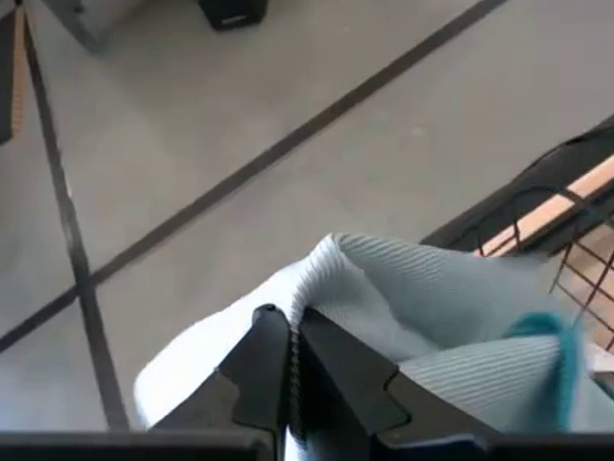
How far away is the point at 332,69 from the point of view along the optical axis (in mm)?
1878

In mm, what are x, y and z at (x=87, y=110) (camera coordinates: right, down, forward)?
(-1081, -593, 2322)

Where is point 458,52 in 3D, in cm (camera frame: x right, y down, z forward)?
(49.2, -58.7, 170.9)

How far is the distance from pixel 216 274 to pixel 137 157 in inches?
29.98

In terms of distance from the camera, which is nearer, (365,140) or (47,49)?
(365,140)

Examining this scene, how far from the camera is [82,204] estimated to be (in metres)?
2.00

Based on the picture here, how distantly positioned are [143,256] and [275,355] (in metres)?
1.75

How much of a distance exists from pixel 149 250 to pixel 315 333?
5.730 feet

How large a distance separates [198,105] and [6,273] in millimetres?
1088

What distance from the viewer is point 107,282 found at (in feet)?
5.68

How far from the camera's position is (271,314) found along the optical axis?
4.00 inches

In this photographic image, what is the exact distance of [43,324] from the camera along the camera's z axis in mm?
1747

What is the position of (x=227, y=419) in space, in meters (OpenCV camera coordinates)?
(-0.010, 0.023, 0.059)

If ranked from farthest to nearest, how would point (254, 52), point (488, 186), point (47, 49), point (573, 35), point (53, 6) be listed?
point (47, 49) > point (53, 6) > point (254, 52) > point (573, 35) > point (488, 186)

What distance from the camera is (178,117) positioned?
6.727ft

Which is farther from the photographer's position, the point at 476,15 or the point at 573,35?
the point at 476,15

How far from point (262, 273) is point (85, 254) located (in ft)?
2.61

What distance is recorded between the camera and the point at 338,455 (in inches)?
2.84

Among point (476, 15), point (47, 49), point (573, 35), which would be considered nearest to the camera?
point (573, 35)

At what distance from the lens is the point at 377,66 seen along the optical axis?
1.81 m

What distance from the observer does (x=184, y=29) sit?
2355mm

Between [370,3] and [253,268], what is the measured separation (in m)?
1.18

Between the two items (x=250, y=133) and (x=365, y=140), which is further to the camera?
(x=250, y=133)
